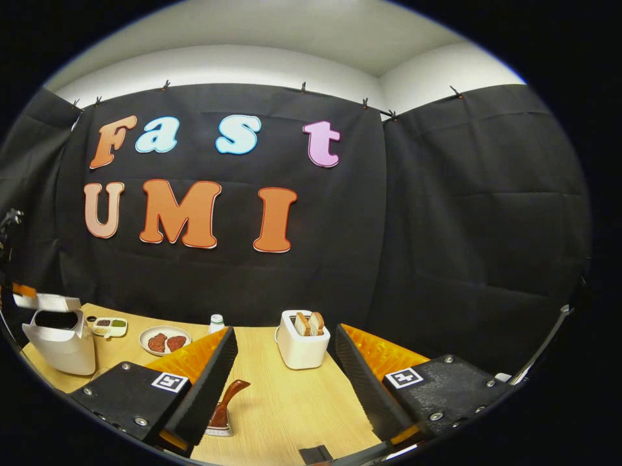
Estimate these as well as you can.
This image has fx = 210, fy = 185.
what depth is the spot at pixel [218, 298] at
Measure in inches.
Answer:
~31.3 in
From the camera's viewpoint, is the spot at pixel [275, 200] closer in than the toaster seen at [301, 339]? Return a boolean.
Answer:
False
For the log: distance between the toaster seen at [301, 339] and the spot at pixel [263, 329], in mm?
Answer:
~355 mm
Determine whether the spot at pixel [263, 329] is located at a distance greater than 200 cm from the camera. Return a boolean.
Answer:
False
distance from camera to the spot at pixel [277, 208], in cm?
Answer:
~84.5 cm
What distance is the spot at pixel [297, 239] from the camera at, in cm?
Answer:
~88.4 cm
